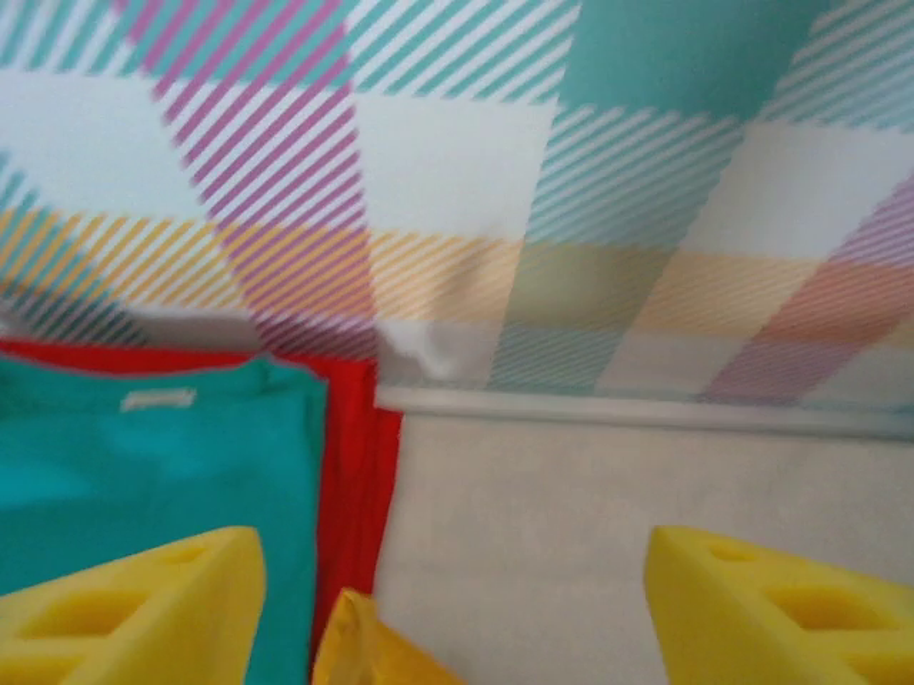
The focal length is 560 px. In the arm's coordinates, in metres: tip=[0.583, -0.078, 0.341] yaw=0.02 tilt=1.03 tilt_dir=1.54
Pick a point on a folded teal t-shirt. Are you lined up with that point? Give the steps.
Folded teal t-shirt: at (144, 457)
Where the gripper would land if lowered vertically: (414, 667)
Error right in the image: about -0.168 m
Error up in the image: about 0.108 m
Image right, in the arm's axes = (cos(yaw), sin(yaw)) = (cos(0.02), sin(0.02)) = (1.000, 0.020)
Image up, in the arm's axes = (-sin(yaw), cos(yaw)) = (-0.020, 1.000)
Move = error right * image right + error up * image up = -0.168 * (1.000, 0.020) + 0.108 * (-0.020, 1.000) = (-0.170, 0.105) m
New position = tip + move = (0.583, -0.078) + (-0.170, 0.105) = (0.413, 0.027) m
Distance to move = sqrt((-0.170)^2 + 0.105^2) = 0.200 m
Lined up (within 0.02 m)? 0.200 >= 0.02, so no
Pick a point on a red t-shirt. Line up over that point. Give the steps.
Red t-shirt: at (359, 457)
Where the gripper would land if lowered vertically: (414, 667)
Error right in the image: about -0.041 m
Error up in the image: about 0.121 m
Image right, in the arm's axes = (cos(yaw), sin(yaw)) = (cos(0.02), sin(0.02)) = (1.000, 0.020)
Image up, in the arm's axes = (-sin(yaw), cos(yaw)) = (-0.020, 1.000)
Move = error right * image right + error up * image up = -0.041 * (1.000, 0.020) + 0.121 * (-0.020, 1.000) = (-0.043, 0.120) m
New position = tip + move = (0.583, -0.078) + (-0.043, 0.120) = (0.540, 0.042) m
Distance to move = sqrt((-0.043)^2 + 0.120^2) = 0.127 m
Lined up before moving (within 0.02 m)? 0.127 >= 0.02, so no
